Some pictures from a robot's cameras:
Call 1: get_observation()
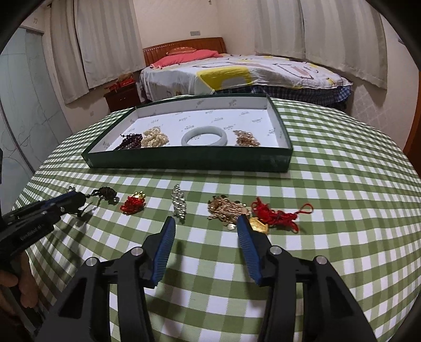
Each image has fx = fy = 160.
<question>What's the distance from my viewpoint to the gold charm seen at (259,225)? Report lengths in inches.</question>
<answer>5.2</answer>
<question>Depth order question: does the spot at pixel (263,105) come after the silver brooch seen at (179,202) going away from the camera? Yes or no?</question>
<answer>yes</answer>
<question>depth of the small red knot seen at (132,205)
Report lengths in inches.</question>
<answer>6.5</answer>
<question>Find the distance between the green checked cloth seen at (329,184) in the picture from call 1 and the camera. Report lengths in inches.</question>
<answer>6.0</answer>
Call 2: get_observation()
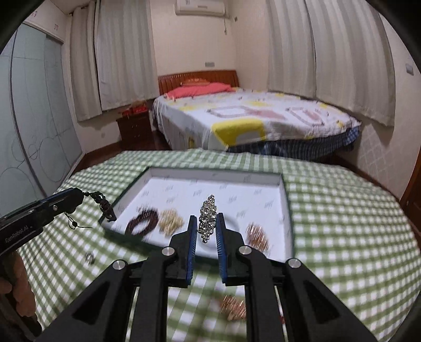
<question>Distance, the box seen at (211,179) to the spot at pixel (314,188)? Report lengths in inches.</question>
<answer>9.9</answer>
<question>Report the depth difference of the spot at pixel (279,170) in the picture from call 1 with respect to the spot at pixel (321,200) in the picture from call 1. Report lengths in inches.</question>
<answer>1.4</answer>
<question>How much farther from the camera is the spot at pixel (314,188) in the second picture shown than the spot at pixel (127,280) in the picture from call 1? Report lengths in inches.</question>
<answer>10.3</answer>
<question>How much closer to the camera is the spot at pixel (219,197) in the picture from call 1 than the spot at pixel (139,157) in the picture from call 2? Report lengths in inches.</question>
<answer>18.2</answer>
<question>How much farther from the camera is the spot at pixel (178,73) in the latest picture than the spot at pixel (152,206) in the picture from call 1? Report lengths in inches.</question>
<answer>76.5</answer>
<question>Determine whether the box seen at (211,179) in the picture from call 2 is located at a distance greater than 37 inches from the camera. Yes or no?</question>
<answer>no</answer>
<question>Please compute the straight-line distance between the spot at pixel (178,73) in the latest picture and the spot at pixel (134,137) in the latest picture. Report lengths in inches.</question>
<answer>47.5</answer>
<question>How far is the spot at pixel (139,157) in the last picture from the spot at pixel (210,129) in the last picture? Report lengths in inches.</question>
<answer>12.2</answer>
